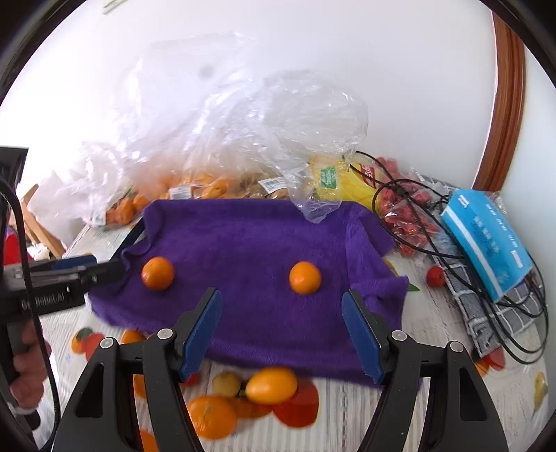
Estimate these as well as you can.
Which is further into the scene, pixel (x=275, y=206) or pixel (x=428, y=152)? Pixel (x=428, y=152).
Estimate depth: pixel (x=373, y=160). 35.1 cm.
How far apart are pixel (x=318, y=144) and pixel (x=373, y=160) in real space, point to point? 18.0 cm.
What is the Euclidean distance between pixel (x=439, y=131) and pixel (x=248, y=95)? 38.3 cm.
